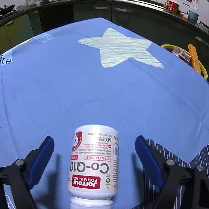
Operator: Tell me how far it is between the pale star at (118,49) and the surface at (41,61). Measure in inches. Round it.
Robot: 7 in.
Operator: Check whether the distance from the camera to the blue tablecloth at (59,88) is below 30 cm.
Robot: Yes.
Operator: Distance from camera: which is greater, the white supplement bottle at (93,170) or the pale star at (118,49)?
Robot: The pale star.
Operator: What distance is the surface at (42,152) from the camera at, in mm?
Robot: 79 mm.
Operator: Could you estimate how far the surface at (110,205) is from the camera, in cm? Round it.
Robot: 7 cm.
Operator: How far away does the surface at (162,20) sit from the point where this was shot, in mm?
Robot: 589 mm.
